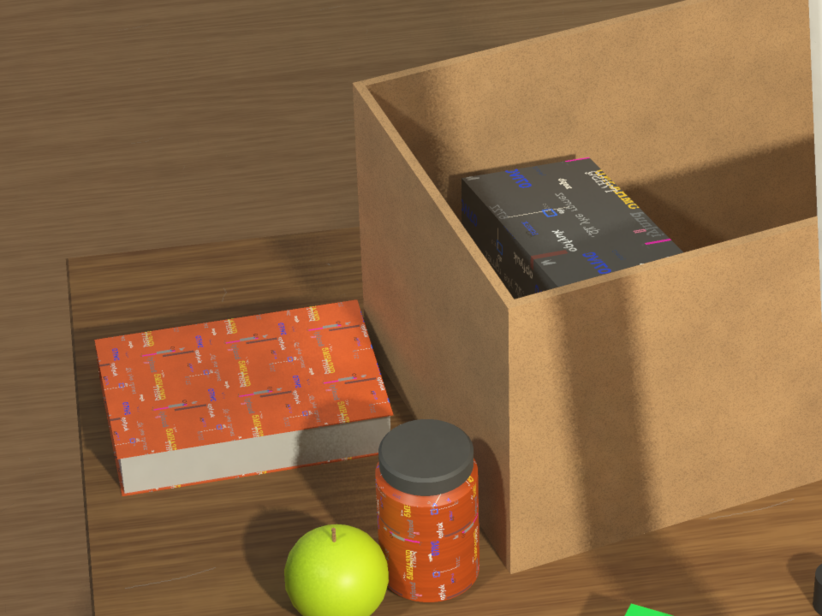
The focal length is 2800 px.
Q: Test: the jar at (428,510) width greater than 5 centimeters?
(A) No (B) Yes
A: (B) Yes
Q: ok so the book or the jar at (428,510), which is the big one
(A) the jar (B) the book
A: (B) the book
